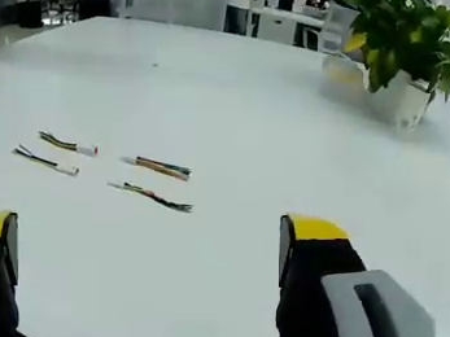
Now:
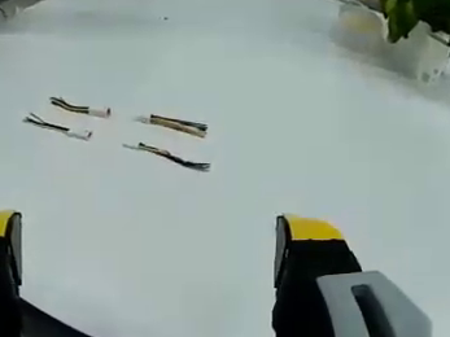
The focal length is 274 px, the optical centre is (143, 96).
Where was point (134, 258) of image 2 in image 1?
[118, 290]
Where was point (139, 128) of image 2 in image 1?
[125, 169]
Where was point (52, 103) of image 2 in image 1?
[41, 137]
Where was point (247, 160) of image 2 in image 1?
[228, 203]
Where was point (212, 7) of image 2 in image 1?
[199, 56]
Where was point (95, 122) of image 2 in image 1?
[82, 159]
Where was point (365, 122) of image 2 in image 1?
[343, 168]
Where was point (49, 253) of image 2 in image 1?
[33, 281]
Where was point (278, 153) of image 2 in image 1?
[258, 197]
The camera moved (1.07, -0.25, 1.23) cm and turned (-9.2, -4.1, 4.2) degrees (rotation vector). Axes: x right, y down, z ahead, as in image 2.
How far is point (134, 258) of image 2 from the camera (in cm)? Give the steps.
Match in image 1: (118, 290)
Lens distortion: too large to triangulate
Estimated depth ≈ 18.4 cm
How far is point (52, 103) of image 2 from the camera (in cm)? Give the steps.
Match in image 1: (41, 137)
Lens distortion: too large to triangulate
Estimated depth ≈ 36.3 cm
